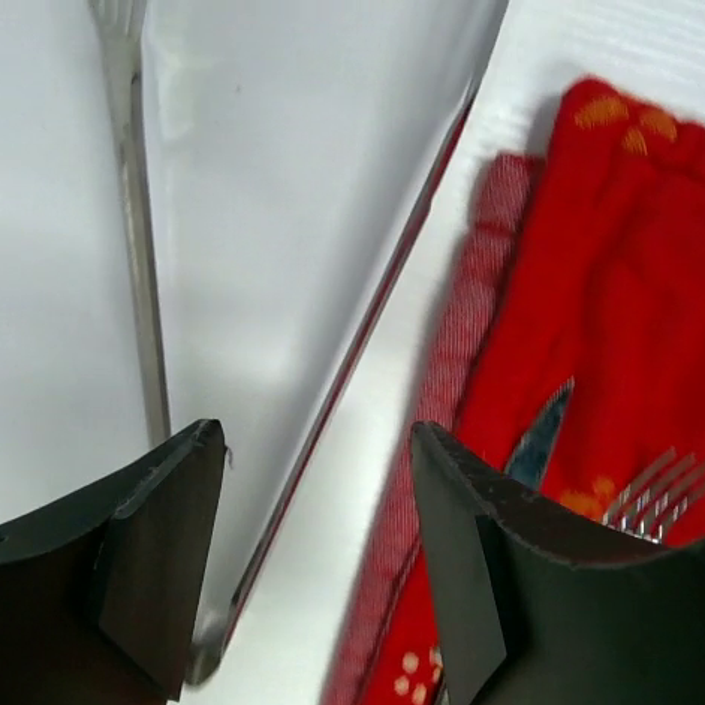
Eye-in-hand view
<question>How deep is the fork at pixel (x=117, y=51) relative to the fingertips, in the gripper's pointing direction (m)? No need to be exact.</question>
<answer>I'd say 0.12 m.</answer>
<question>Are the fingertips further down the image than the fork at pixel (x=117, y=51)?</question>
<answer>Yes.</answer>
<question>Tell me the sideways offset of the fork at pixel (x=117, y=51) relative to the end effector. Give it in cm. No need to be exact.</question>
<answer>Best guess: 7 cm to the left.</answer>
